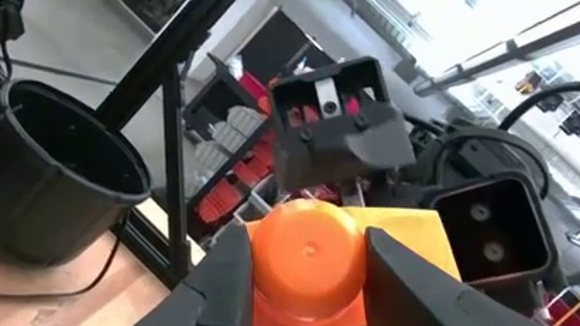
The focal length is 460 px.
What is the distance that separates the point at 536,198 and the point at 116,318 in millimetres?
445

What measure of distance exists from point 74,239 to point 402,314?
0.421 meters

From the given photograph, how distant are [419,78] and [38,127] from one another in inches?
182.53

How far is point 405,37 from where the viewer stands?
4.748 meters

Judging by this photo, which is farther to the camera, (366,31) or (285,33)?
(366,31)

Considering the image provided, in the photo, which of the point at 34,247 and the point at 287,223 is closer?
the point at 287,223

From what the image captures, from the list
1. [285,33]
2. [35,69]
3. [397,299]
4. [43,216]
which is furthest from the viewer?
[285,33]

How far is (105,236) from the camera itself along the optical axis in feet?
1.950

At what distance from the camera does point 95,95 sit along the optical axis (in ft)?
9.968

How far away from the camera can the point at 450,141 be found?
0.265 meters

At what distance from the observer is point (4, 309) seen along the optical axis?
38.8 centimetres

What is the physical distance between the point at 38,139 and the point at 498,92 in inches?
184.14

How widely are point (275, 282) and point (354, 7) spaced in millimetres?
5072

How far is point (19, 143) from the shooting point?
0.371 metres

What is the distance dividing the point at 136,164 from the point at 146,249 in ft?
0.500

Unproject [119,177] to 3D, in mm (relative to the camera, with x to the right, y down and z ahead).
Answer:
(-198, 16, 518)

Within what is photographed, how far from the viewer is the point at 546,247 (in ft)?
0.641

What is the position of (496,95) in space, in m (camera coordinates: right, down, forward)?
(2.011, -0.662, 4.532)

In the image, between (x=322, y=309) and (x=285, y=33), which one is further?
(x=285, y=33)

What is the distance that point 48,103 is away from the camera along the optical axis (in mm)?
492

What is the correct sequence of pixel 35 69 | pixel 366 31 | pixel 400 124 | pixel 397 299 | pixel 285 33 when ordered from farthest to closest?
pixel 366 31, pixel 285 33, pixel 35 69, pixel 400 124, pixel 397 299

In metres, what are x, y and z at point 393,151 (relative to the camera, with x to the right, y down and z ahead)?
(0.041, -0.004, 0.183)

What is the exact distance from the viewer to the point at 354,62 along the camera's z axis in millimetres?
226
